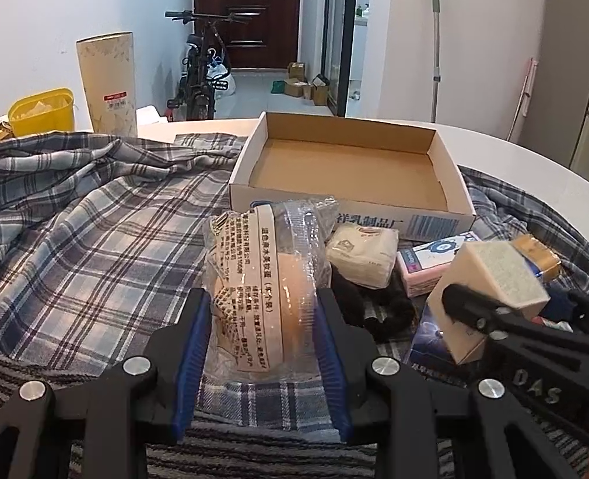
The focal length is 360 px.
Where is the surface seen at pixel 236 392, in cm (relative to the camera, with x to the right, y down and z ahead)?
(-3.4, 9.6, 20.6)

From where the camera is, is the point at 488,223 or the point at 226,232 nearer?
the point at 226,232

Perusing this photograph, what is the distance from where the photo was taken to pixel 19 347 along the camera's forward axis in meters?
0.20

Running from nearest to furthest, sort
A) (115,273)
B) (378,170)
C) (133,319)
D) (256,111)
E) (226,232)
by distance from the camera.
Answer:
1. (226,232)
2. (133,319)
3. (115,273)
4. (378,170)
5. (256,111)

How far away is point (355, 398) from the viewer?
73 millimetres

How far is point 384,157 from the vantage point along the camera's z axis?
1.495ft

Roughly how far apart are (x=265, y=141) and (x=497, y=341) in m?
0.40

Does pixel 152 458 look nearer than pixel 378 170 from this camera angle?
Yes

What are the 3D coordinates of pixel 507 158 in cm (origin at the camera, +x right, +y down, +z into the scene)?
(38.8, -13.5, 55.5)

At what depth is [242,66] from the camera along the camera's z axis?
12.410 ft

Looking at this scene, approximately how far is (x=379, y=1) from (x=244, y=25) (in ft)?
8.80

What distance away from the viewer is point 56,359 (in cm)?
20.1

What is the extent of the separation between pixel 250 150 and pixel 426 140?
239mm

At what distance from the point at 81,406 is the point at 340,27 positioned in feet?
9.13

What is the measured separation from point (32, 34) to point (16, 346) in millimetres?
988

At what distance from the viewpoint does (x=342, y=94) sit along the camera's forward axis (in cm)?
258.7

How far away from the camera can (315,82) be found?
2981 millimetres

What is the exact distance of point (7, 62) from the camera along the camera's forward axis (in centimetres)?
61.3

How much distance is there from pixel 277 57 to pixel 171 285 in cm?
411.4

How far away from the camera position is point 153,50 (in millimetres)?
1999

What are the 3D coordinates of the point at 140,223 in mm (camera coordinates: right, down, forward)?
(-150, -14, 327)

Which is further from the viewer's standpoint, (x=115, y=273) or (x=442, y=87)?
(x=442, y=87)

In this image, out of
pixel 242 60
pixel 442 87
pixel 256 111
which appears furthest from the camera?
pixel 242 60
